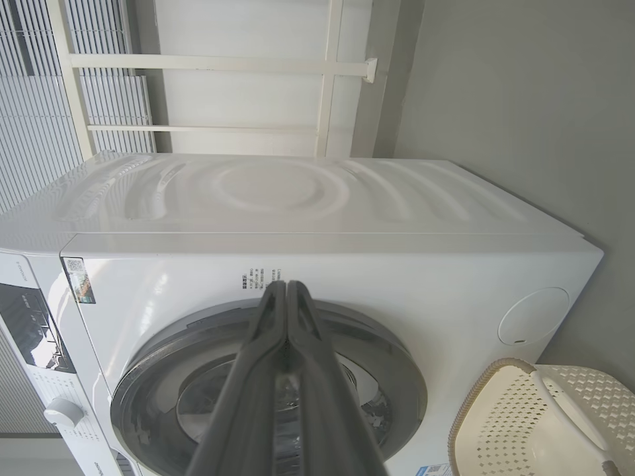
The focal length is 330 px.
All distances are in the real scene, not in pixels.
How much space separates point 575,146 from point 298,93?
2.961ft

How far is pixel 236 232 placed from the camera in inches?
16.25

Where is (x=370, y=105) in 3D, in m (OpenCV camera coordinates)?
(0.173, -0.448, 1.164)

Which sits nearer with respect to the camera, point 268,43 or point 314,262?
point 314,262

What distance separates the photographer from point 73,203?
17.11 inches

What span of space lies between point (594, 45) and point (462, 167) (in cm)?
32.7

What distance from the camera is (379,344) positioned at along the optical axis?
1.372 feet

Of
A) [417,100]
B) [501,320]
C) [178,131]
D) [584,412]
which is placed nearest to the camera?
[584,412]

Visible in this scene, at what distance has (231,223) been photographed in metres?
0.433

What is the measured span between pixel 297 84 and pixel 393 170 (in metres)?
0.633

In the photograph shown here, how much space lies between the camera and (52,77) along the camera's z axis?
101.0 centimetres

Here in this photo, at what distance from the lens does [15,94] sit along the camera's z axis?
1.004 m

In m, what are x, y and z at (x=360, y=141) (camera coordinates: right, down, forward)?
(0.149, -0.355, 1.253)

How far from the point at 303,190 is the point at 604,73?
459 mm

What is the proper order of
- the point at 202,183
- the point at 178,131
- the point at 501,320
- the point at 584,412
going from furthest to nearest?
1. the point at 178,131
2. the point at 202,183
3. the point at 501,320
4. the point at 584,412

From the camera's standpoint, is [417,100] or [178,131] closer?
[417,100]

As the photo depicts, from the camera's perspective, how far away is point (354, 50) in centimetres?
121.8

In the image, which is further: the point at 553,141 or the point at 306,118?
the point at 306,118

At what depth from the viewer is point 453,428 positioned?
0.562 m

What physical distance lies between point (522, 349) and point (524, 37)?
0.553m

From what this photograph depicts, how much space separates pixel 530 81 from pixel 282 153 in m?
0.840

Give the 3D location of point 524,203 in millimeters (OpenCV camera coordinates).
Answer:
(363, -60, 621)

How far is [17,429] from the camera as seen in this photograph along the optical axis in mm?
1687
